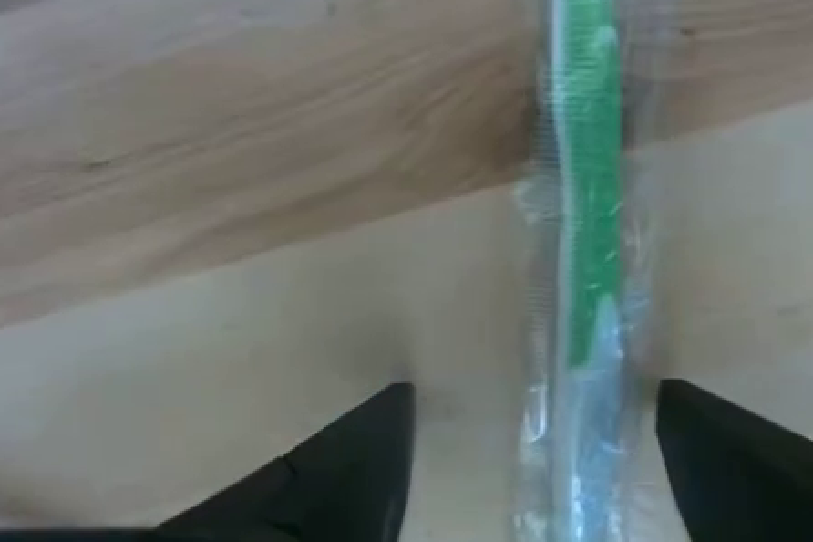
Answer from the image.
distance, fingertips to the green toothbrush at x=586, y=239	0.03 m
